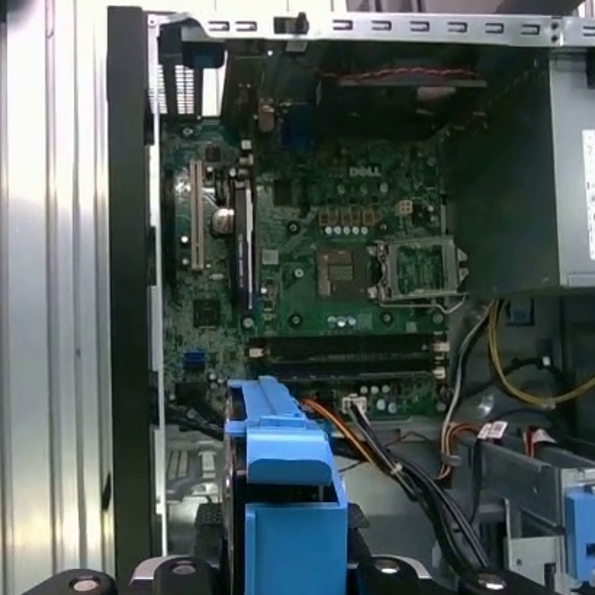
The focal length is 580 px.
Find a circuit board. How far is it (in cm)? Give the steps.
Position in the image: (325, 206)
Edges: (301, 395), (306, 155)
Size in the image = √((306 - 301)² + (395 - 155)²) = 240 px
Physical size ≈ 19.5 cm
Depth = focal length · physical size / size in the image = 580 · 19.5 / 240 = 47.1 cm
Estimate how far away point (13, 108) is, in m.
0.48
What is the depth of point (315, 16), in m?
0.32
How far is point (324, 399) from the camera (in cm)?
44.5
